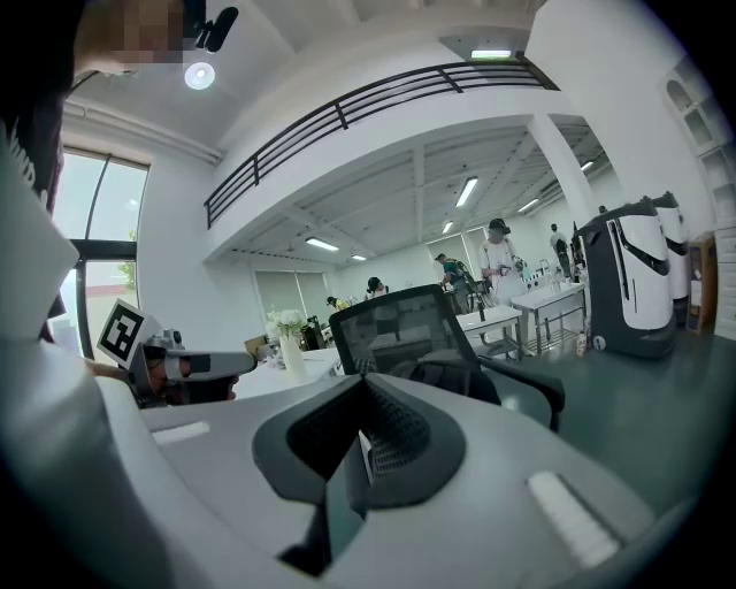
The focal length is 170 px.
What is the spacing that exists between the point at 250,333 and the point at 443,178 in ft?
16.617

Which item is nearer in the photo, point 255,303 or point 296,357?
point 296,357

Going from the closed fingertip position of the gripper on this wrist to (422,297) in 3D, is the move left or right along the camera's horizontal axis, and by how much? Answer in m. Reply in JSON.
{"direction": "right", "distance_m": 0.255}

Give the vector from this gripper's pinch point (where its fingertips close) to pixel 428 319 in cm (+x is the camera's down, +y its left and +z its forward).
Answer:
(6.9, -26.8, 57.9)

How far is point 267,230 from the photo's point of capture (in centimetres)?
306.6

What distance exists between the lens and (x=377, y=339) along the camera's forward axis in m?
0.646

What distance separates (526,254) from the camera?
4885 mm

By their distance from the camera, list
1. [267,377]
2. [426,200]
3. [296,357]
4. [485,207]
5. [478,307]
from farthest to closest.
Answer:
[485,207] > [426,200] > [478,307] > [267,377] > [296,357]

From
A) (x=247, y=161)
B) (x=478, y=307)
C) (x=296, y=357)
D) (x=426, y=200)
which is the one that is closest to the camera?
(x=296, y=357)

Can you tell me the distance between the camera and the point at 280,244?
3915 mm

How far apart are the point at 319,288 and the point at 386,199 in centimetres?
408.4

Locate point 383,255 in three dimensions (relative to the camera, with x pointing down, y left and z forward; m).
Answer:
(-1.247, -0.705, 6.397)

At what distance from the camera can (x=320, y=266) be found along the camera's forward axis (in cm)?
642.0

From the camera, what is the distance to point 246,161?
2308 mm

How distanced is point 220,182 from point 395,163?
3.659 meters

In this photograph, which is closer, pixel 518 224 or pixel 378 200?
pixel 378 200

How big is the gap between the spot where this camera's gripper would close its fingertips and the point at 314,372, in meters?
0.736

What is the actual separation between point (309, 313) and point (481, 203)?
251.37 inches

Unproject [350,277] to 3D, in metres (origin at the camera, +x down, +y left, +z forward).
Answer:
(-0.431, 0.534, 6.422)

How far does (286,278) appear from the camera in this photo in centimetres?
502.0

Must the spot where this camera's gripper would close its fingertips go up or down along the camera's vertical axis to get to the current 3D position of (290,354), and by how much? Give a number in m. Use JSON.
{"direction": "down", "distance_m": 0.209}

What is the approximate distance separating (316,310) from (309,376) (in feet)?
17.866

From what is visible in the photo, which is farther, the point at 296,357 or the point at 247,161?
the point at 247,161

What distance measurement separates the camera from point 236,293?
10.860ft

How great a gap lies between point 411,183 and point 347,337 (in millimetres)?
3147

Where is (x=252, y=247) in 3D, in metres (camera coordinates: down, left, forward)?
(-0.954, 2.573, 3.556)

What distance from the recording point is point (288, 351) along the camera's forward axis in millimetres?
642
